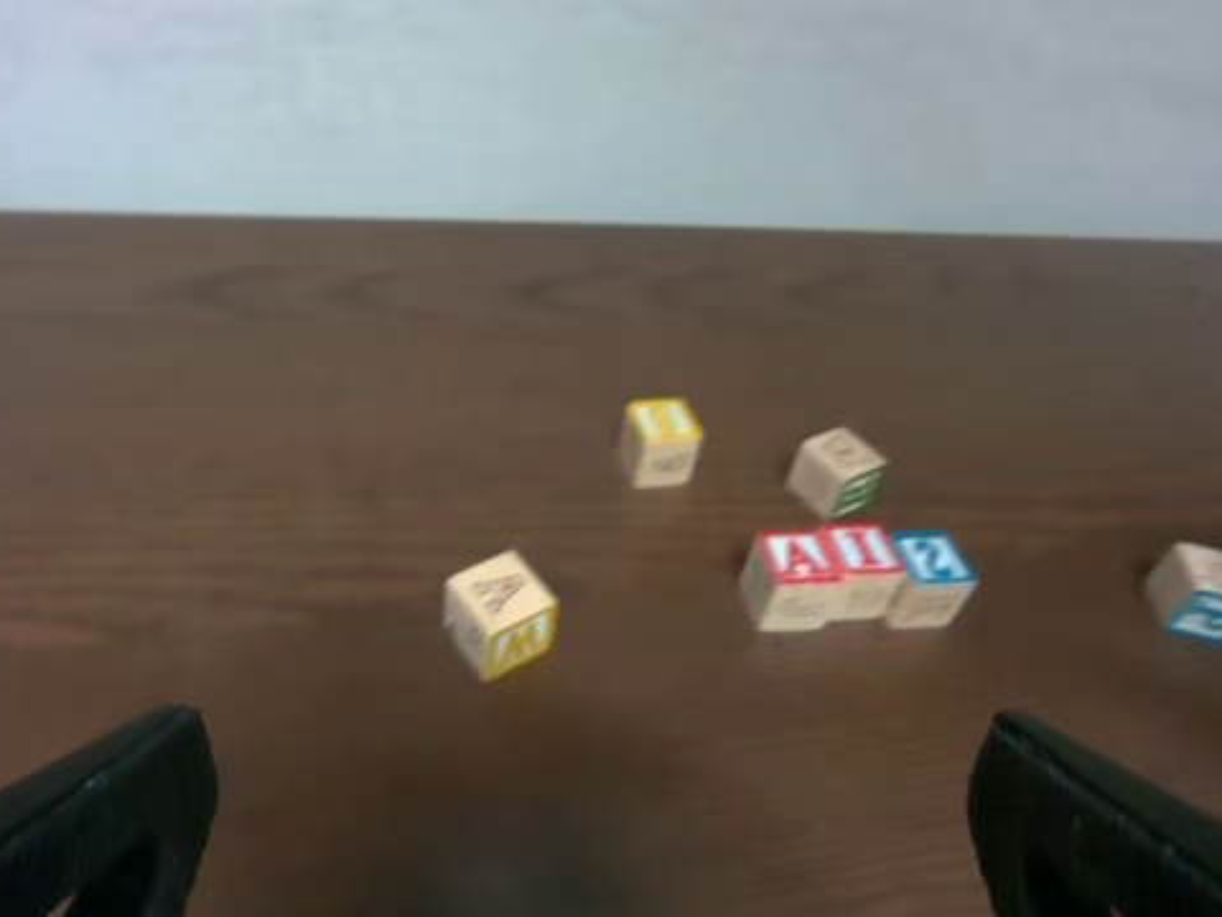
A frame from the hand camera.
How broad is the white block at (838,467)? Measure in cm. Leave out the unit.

4.3

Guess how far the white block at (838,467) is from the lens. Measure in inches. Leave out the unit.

15.3

